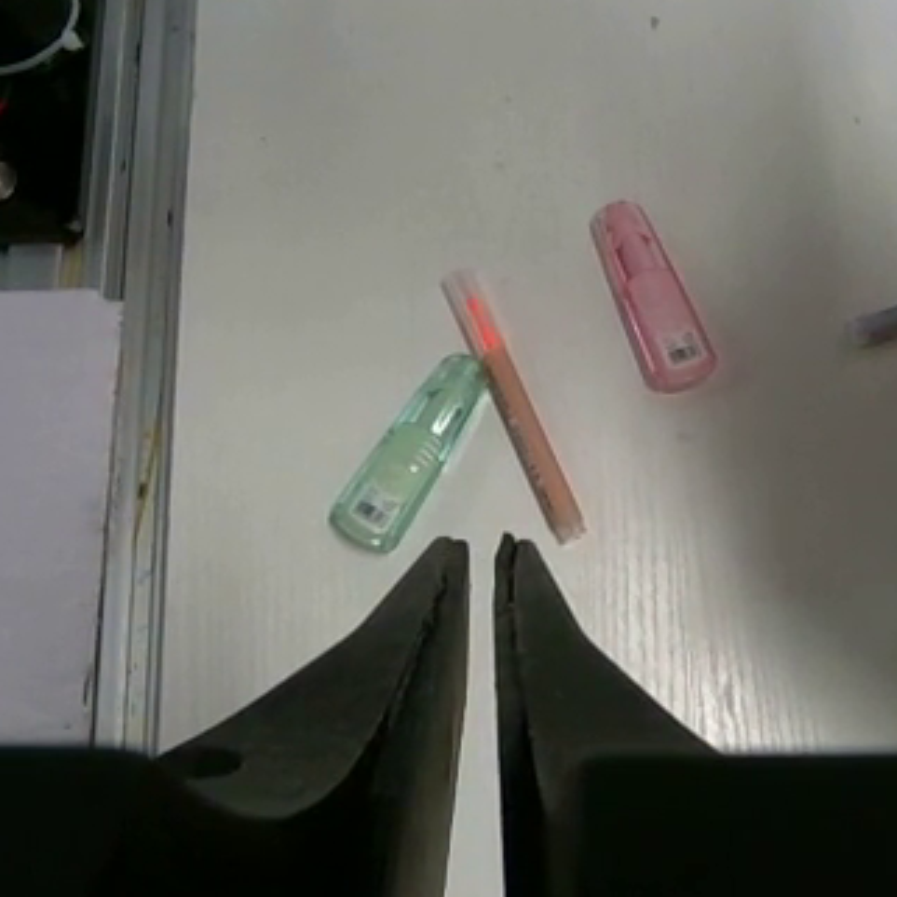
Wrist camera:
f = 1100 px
> If the translucent green plastic marker seen at (381, 498) is towed to the right on screen, is it being pulled toward the pink marker seen at (660, 322)?
yes
> If one person said the pink marker seen at (660, 322) is left of the translucent green plastic marker seen at (381, 498) and another said the translucent green plastic marker seen at (381, 498) is left of the pink marker seen at (660, 322), which claim would be right, the second claim or the first claim?
the second claim
> If you crop this photo from the bottom edge upward, is the pink marker seen at (660, 322) the last of the two to be cut away, compared with the translucent green plastic marker seen at (381, 498)?
yes
